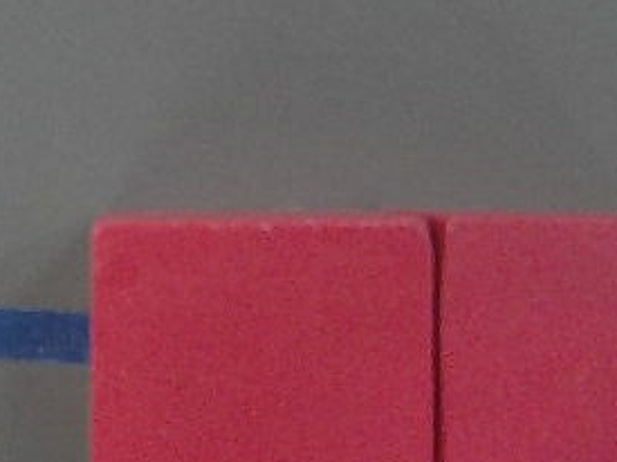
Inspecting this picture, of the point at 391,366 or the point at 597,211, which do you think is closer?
the point at 391,366

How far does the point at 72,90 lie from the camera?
7.59 inches

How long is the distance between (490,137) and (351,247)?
0.207 ft

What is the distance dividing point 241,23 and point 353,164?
34 mm

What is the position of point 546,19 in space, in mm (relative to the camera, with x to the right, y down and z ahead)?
(45, -41, 207)

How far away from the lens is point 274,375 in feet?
0.499

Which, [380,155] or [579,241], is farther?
[380,155]

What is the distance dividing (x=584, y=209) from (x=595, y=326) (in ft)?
0.177

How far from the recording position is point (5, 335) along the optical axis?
7.57 inches

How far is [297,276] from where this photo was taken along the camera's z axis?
152 mm

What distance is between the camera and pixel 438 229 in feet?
0.519

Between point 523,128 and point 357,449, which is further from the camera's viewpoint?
point 523,128

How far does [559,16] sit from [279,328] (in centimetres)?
9.4

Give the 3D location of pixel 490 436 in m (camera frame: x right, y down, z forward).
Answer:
(0.026, 0.029, 0.157)

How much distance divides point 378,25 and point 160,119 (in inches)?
1.78

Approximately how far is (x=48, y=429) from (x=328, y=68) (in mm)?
87

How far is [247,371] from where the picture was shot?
0.151 metres

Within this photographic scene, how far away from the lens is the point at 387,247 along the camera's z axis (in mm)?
154

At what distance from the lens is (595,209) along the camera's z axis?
0.688 ft

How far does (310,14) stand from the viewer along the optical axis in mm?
200

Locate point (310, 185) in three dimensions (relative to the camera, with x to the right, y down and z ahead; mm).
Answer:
(0, -9, 201)
